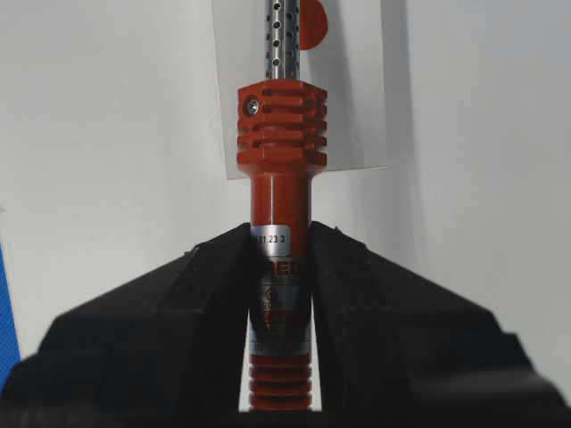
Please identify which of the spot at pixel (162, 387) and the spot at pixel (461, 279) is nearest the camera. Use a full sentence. Out of the spot at pixel (162, 387) and the spot at pixel (461, 279), closest to the camera is the spot at pixel (162, 387).
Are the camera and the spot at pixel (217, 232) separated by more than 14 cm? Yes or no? Yes
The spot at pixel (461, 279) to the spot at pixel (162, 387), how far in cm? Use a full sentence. distance from the spot at pixel (461, 279) to the spot at pixel (162, 387) is roughly 17.7 cm
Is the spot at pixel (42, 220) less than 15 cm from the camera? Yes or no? No
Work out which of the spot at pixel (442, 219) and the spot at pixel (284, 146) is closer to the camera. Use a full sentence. Between the spot at pixel (442, 219) and the spot at pixel (284, 146), the lens is nearest to the spot at pixel (284, 146).
